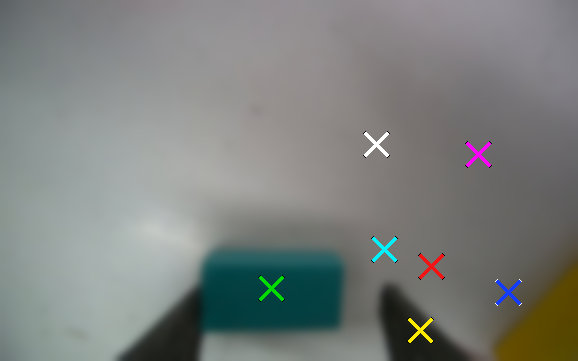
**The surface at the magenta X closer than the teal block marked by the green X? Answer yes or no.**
no

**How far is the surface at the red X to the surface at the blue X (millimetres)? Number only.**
51

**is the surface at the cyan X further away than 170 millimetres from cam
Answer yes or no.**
no

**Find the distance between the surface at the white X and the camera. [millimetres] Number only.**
99

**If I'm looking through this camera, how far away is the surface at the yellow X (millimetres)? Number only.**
71

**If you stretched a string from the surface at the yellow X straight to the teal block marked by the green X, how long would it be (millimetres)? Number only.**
55

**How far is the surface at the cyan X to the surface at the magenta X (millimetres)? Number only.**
67

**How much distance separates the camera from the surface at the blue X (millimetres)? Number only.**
114

